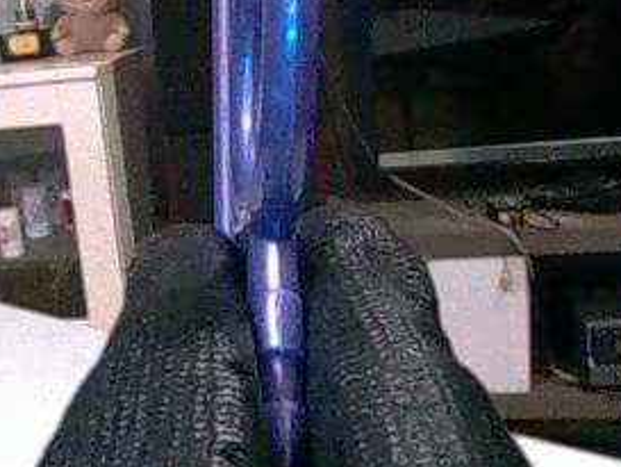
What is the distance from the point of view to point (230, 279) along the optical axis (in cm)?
8.6

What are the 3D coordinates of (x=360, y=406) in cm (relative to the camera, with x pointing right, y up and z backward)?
(0.3, -1.2, -6.8)

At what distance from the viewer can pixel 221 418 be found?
0.064 meters

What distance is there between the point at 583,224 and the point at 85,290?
70.1 cm

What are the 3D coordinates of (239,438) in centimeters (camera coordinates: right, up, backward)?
(-0.5, -1.4, -6.3)

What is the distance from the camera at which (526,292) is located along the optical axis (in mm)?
1294

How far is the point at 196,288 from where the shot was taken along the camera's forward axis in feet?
0.270

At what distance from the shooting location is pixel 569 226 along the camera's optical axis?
1266mm

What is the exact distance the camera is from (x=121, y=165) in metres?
1.328

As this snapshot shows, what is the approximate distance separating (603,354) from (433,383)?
1.284 m

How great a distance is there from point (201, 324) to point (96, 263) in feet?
4.245

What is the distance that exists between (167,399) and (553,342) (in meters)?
1.332

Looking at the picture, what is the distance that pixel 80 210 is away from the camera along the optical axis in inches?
51.65

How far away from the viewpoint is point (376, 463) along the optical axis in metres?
0.063

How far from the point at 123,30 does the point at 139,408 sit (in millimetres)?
1510

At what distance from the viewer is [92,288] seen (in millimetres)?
1337

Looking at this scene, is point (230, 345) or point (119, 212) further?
point (119, 212)

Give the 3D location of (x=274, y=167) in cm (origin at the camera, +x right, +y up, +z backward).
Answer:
(-0.3, 0.6, -8.3)

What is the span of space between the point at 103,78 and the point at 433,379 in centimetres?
127.4
